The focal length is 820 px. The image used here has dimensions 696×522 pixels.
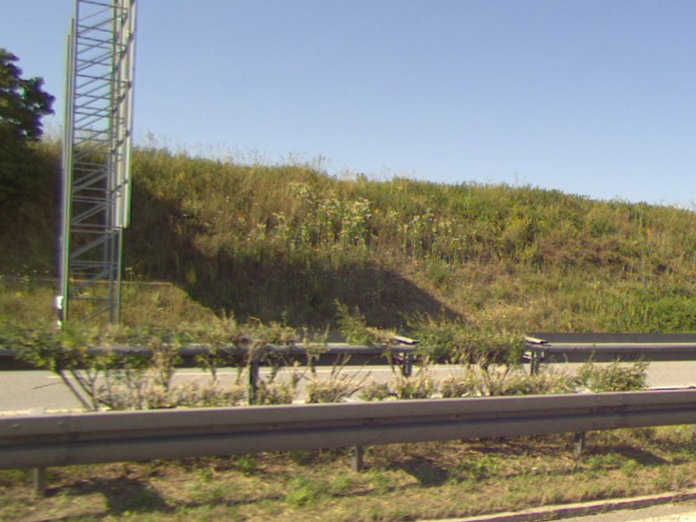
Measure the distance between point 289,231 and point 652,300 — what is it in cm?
1243

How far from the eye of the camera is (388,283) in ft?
82.1

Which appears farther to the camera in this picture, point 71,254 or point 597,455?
point 71,254

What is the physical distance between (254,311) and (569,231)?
13.1 meters

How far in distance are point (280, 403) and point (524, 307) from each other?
20356 millimetres

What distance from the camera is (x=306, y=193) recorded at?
27.5 meters

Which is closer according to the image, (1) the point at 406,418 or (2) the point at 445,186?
(1) the point at 406,418

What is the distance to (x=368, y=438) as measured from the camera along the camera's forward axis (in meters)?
5.81

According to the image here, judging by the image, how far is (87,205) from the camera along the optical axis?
822 inches

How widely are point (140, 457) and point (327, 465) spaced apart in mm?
1432

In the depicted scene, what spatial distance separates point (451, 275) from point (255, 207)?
6.28 meters

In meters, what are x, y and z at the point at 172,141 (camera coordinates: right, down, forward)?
(-5.15, -3.49, 27.18)

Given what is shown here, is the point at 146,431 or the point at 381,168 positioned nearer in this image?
the point at 146,431

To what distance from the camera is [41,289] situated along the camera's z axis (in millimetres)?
21699

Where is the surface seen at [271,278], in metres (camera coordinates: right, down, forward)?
(-2.00, 0.48, 23.96)

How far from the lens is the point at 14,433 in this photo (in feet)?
16.8

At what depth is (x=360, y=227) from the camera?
88.1ft

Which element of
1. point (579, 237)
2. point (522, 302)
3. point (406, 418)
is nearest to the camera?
point (406, 418)

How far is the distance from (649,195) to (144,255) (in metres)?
20.5

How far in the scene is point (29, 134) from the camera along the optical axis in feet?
78.1

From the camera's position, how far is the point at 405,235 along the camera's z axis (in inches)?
1067

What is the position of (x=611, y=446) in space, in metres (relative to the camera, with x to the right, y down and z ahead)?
(2.29, 1.56, 6.88)

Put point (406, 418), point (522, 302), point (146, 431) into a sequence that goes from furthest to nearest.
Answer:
1. point (522, 302)
2. point (406, 418)
3. point (146, 431)
